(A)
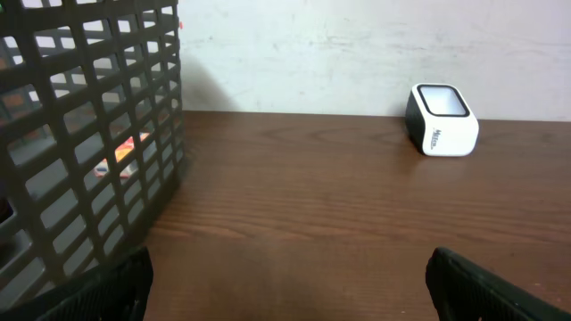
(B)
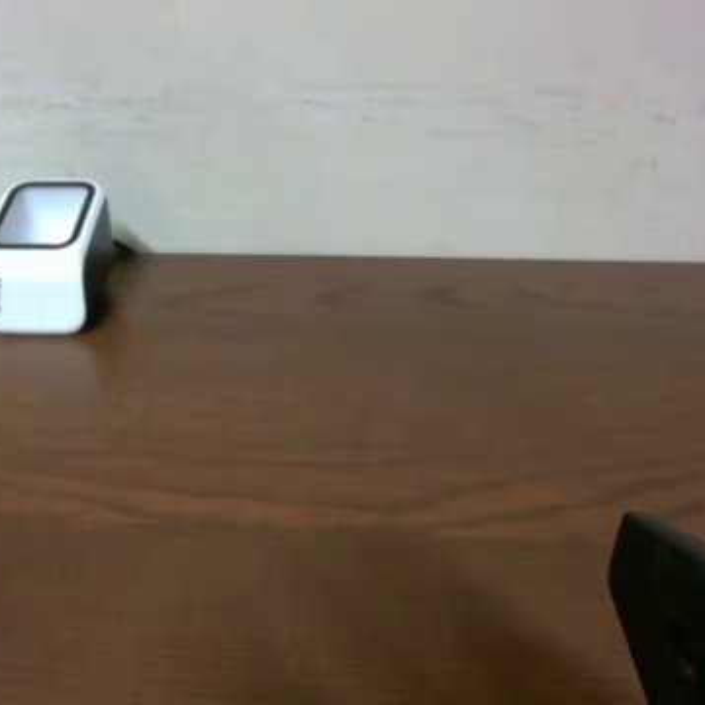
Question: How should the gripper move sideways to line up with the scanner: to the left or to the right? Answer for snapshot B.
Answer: Left

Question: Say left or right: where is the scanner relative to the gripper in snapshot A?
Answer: Right

